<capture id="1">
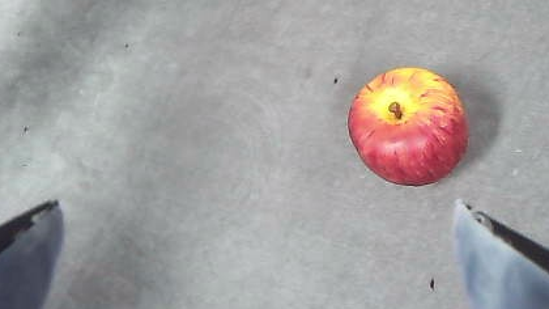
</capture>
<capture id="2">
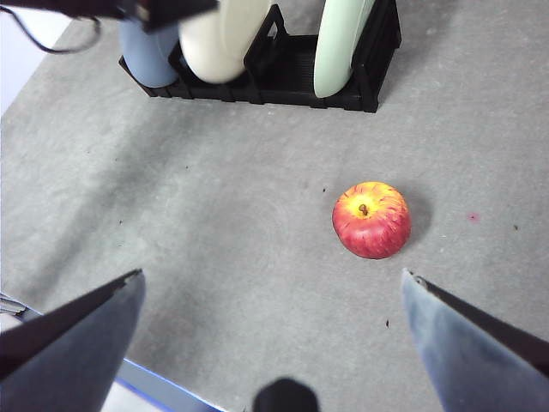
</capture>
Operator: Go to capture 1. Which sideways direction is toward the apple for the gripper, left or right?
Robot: right
